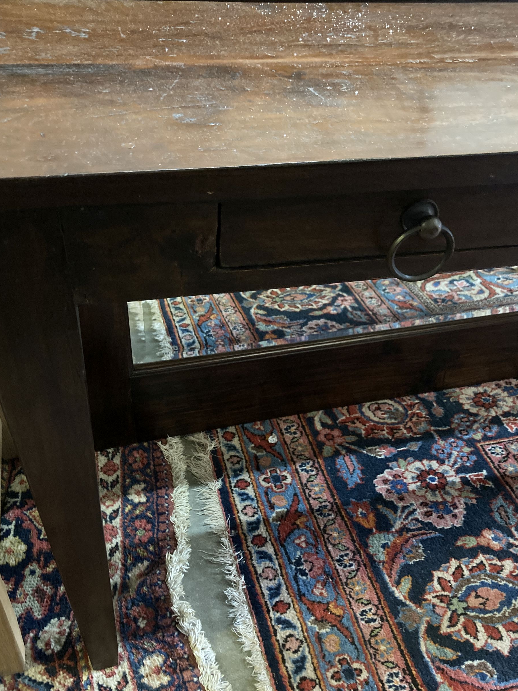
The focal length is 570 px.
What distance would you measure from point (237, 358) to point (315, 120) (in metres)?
0.72

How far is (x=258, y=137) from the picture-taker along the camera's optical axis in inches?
20.9

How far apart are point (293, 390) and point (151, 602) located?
55cm

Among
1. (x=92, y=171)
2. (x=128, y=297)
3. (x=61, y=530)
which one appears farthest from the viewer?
(x=61, y=530)

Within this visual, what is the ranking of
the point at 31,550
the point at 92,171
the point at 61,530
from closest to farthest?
the point at 92,171 < the point at 61,530 < the point at 31,550

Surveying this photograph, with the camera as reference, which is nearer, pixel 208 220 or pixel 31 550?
pixel 208 220

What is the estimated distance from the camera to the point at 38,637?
934 millimetres

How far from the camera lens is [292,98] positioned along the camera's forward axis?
610mm

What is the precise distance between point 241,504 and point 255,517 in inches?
1.6

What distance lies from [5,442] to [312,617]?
28.1 inches

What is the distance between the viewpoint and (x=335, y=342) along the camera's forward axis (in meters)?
1.30

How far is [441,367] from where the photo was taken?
144 cm

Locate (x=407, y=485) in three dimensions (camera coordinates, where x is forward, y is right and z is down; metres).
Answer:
(1.22, 0.32, 0.30)

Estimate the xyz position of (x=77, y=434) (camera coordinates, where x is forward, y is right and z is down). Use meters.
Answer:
(0.63, -0.20, 0.10)

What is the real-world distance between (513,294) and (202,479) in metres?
0.91

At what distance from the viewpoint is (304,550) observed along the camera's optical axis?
3.54 feet

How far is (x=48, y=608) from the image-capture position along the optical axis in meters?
0.97

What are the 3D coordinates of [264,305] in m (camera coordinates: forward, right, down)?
(1.31, 0.01, -0.09)

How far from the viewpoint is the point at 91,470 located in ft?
2.16

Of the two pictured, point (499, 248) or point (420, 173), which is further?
point (499, 248)

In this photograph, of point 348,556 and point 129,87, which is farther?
point 348,556

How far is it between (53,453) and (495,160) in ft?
1.82

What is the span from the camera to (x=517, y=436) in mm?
1357
